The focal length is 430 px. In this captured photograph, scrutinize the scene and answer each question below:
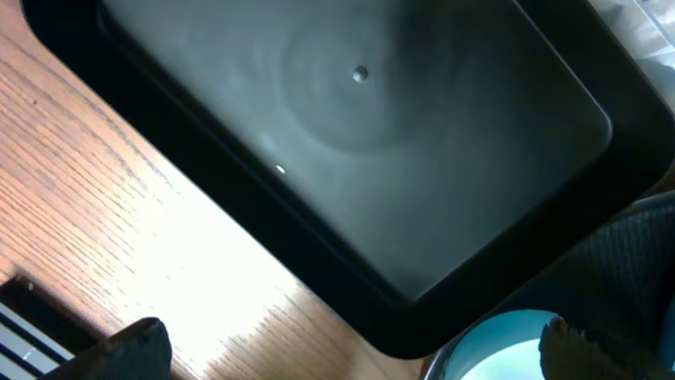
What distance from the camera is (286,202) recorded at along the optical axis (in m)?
0.256

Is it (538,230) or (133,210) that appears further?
(133,210)

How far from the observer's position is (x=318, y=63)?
9.14 inches

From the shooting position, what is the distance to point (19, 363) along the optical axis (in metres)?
0.270

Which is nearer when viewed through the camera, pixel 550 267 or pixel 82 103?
pixel 550 267

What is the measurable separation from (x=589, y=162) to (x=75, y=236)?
0.312m

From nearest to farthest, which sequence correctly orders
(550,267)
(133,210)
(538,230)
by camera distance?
(550,267) → (538,230) → (133,210)

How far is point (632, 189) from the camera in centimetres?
20.9

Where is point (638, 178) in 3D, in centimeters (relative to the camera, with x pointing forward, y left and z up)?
(20.9, -15.3, 0.6)

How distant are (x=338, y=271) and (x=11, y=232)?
207 millimetres

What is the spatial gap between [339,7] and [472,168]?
4.50 inches

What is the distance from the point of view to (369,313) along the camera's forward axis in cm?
25.6

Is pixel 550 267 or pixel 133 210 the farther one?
pixel 133 210

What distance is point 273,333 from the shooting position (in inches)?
11.19

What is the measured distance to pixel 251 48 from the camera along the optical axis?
233 millimetres

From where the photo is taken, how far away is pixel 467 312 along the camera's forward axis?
23.8 centimetres

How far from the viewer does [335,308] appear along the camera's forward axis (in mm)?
237

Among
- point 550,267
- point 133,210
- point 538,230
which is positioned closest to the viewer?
point 550,267

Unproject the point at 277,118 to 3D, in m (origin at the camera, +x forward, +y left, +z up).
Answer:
(0.242, 0.033, 0.040)

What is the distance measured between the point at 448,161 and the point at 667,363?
0.528 feet

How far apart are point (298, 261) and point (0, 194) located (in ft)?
0.625

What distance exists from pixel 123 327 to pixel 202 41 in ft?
0.637

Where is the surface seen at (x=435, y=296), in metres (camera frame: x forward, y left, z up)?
(0.262, -0.061, -0.065)
